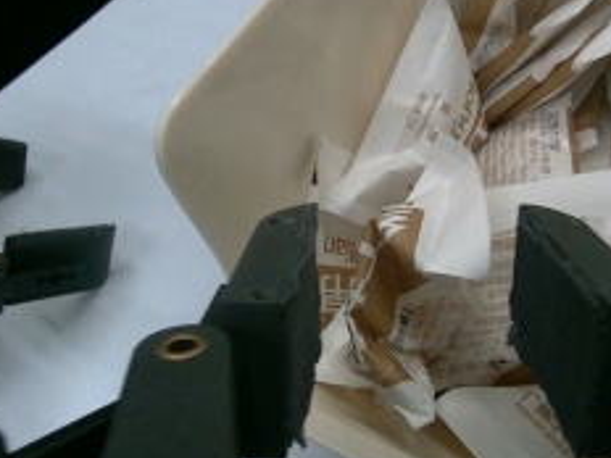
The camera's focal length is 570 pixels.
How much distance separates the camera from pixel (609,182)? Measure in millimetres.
102 mm
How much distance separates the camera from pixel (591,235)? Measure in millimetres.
79 mm
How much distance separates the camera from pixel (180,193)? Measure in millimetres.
105 mm
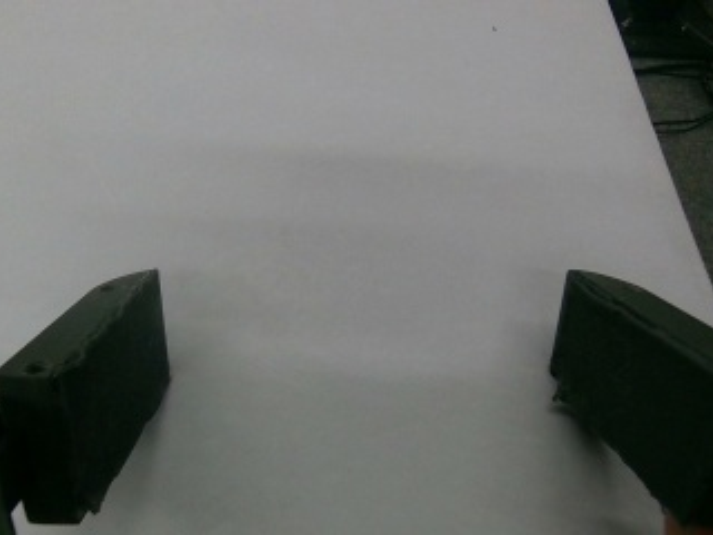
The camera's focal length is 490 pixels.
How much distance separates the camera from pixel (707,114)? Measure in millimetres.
1190 mm
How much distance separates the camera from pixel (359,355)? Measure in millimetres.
105 mm
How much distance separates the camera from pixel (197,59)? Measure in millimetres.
145 mm
